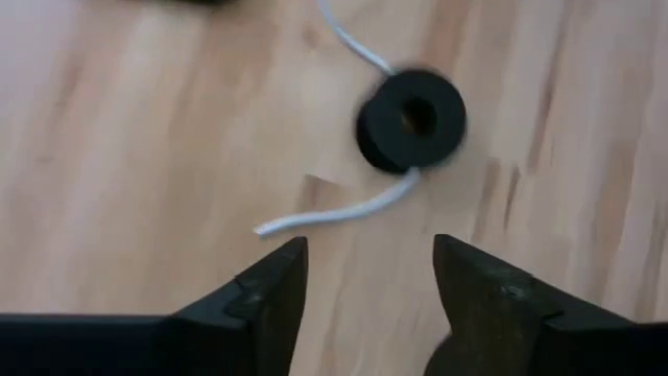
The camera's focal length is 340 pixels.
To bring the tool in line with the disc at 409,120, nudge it right.
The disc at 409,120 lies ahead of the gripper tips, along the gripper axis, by 4.9 in.
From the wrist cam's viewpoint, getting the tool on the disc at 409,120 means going up.
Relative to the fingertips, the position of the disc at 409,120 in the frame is higher.
